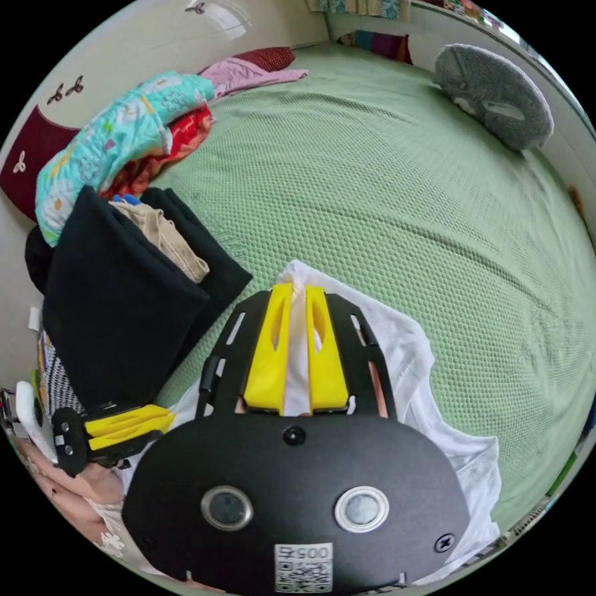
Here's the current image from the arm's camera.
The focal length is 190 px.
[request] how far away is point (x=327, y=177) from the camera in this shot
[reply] 23.5 cm
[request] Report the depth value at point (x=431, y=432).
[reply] 14.0 cm
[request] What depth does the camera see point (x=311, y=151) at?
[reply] 25.4 cm
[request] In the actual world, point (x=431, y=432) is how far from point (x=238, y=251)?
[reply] 31.6 cm
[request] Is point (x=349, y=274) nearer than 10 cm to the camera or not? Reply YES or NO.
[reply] NO
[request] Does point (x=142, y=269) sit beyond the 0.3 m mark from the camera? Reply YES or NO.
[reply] NO
